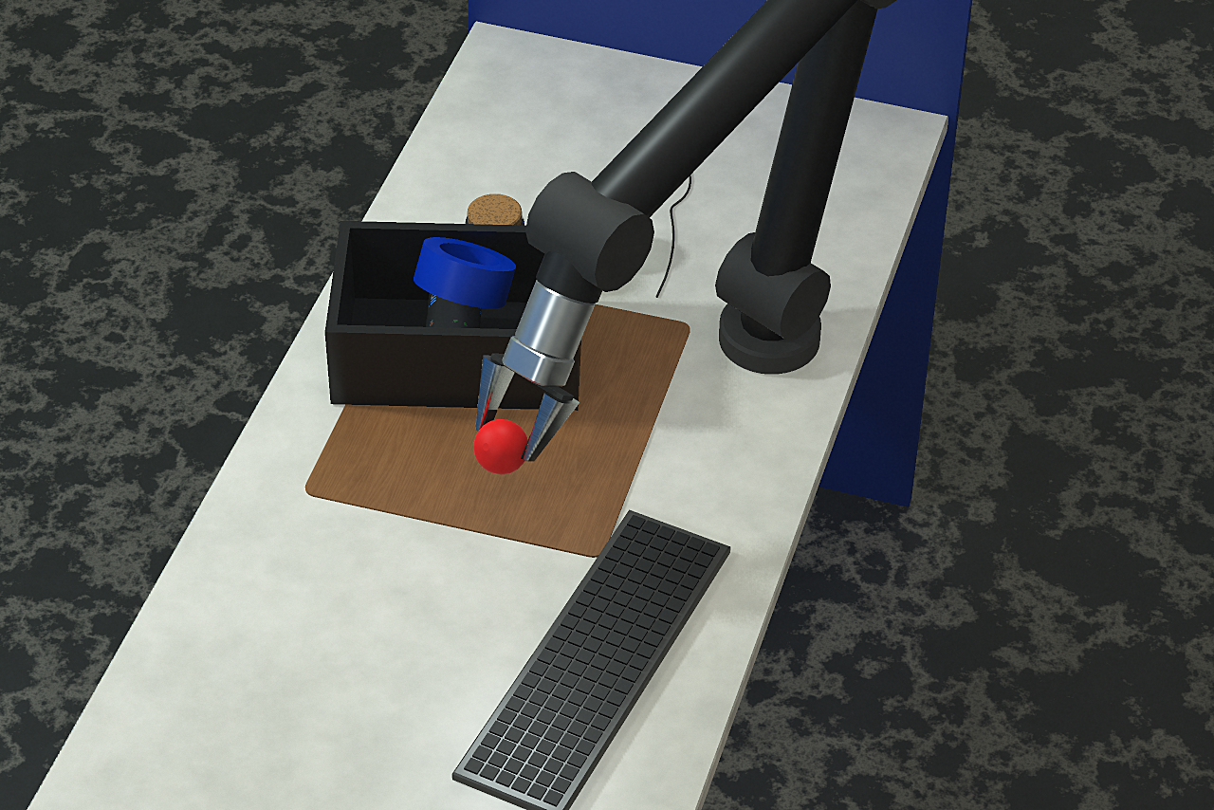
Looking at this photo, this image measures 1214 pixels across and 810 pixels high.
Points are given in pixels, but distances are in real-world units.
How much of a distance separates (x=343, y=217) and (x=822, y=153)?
168.5 centimetres

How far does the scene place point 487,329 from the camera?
11.223 ft

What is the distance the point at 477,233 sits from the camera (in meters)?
3.549

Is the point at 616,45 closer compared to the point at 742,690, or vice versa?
the point at 742,690

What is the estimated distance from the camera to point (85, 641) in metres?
4.239

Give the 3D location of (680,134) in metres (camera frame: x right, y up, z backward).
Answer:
(0.081, 0.297, -3.166)

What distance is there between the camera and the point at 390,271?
3.597m

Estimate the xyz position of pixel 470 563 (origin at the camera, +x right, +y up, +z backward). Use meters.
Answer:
(-0.156, -0.183, -3.321)

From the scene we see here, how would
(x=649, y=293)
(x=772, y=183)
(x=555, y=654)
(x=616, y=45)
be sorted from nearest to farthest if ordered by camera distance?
(x=555, y=654) → (x=772, y=183) → (x=649, y=293) → (x=616, y=45)

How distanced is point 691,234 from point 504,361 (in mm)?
604

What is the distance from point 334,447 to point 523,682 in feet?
1.445

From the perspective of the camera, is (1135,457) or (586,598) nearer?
(586,598)

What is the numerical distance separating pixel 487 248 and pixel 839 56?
519 mm

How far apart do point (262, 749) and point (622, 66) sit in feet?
4.131

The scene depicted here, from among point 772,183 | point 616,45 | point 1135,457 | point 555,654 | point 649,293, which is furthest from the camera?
point 1135,457

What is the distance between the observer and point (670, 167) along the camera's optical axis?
316.1 centimetres

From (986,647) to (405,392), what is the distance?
1.170 m

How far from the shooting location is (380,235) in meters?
3.555

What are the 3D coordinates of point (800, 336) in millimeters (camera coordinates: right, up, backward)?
(238, 84, -3546)

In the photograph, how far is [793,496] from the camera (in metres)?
3.402

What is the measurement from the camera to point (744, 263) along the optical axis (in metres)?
3.494

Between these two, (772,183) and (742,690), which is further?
(772,183)

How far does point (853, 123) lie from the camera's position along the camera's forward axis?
3.895 m
